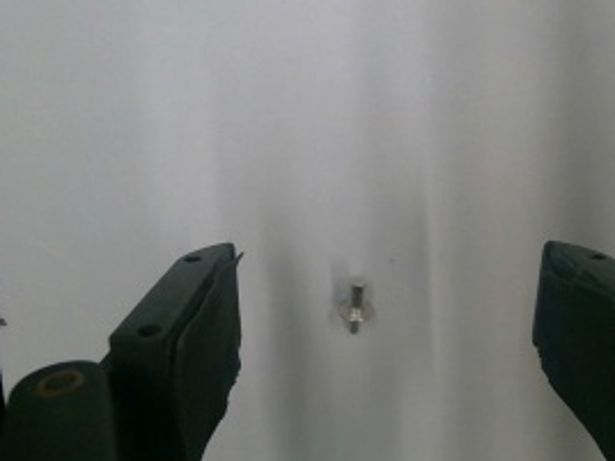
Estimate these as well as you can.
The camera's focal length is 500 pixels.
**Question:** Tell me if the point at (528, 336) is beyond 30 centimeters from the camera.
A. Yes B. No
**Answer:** B

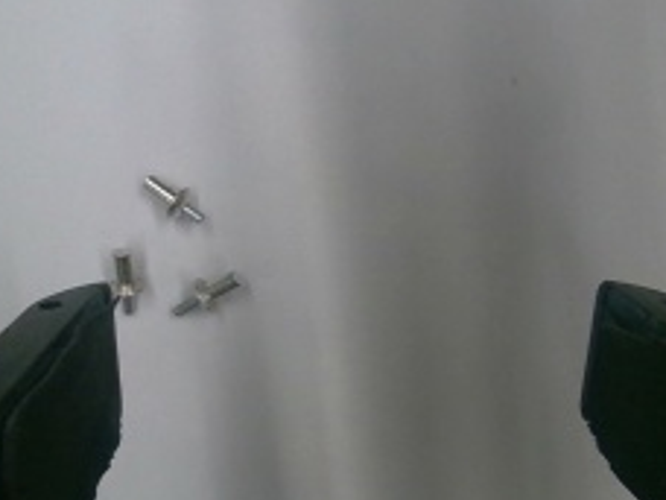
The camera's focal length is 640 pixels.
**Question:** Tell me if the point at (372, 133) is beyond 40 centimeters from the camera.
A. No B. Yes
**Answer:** A

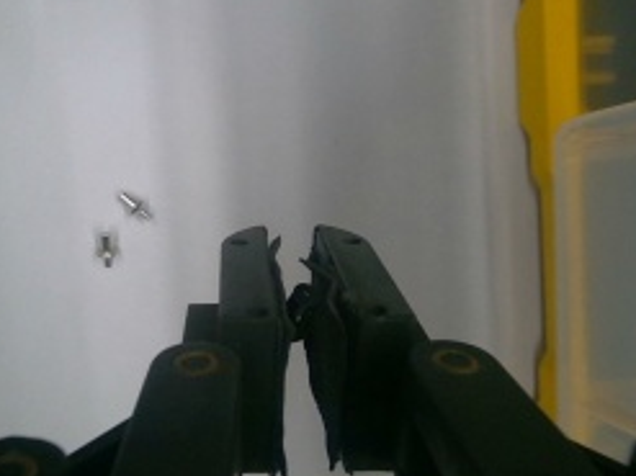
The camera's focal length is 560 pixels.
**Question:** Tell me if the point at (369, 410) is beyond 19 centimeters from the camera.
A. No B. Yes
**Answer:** A

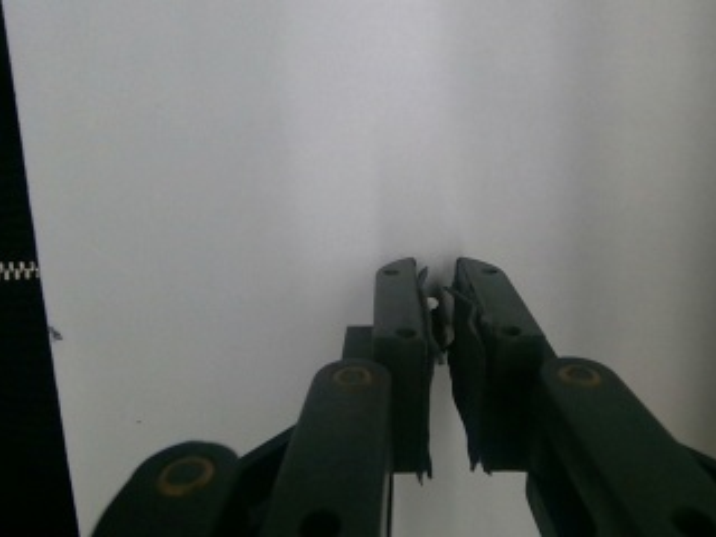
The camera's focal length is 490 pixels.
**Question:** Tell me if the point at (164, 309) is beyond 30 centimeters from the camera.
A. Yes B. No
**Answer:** B

